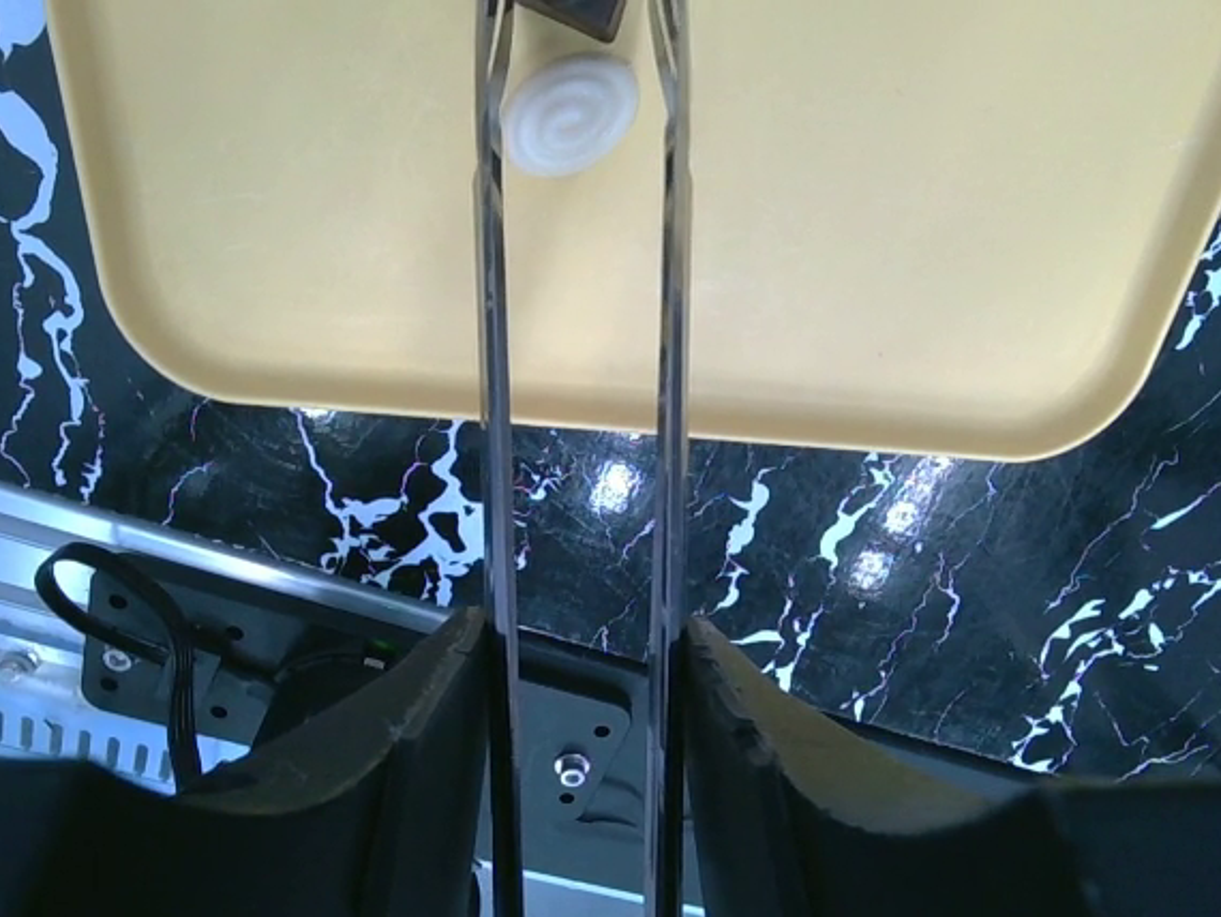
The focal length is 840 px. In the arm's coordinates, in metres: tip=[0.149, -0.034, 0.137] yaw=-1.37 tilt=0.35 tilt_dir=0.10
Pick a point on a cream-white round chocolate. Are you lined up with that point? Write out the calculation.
Cream-white round chocolate: pixel (568, 112)
Where the gripper would land: (577, 382)
Gap right in the image ≈ -0.002 m
Gap up in the image ≈ 0.077 m
Image right, in the arm's axes = (cos(yaw), sin(yaw)) = (cos(-1.37), sin(-1.37)) = (0.199, -0.980)
Image up, in the arm's axes = (-sin(yaw), cos(yaw)) = (0.980, 0.199)
Move = gap right * image right + gap up * image up = -0.002 * (0.199, -0.980) + 0.077 * (0.980, 0.199) = (0.075, 0.017) m
New position = tip + move = (0.149, -0.034) + (0.075, 0.017) = (0.224, -0.017) m
Length of the move = sqrt(0.075^2 + 0.017^2) = 0.077 m
Lined up (within 0.02 m)? 0.077 >= 0.02, so no
